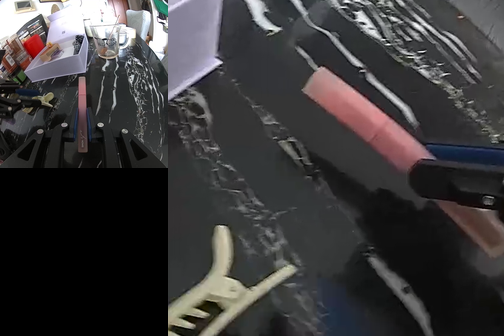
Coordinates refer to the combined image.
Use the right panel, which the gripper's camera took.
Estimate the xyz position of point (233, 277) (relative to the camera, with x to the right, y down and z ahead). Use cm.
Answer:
(-4.2, 4.7, 14.9)

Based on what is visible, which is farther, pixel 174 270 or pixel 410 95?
pixel 410 95

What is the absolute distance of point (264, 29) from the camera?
228mm

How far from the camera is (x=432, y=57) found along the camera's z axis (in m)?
0.276

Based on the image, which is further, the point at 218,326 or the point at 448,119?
the point at 448,119

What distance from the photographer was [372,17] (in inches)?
10.84

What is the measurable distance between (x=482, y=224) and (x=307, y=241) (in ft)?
0.290

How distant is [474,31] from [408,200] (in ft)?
0.719

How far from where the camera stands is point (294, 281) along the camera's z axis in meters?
0.158

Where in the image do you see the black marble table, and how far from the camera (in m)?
(290, 112), 0.201 m

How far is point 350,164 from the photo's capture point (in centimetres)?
19.9

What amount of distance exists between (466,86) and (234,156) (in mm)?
191

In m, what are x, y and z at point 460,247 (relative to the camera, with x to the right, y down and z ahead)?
(0.073, 0.043, 0.201)

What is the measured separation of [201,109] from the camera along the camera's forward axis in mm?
182

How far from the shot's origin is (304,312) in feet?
0.503

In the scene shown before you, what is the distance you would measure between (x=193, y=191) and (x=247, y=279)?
0.048 metres

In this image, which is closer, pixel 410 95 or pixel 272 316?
pixel 272 316

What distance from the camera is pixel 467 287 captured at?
0.191 m
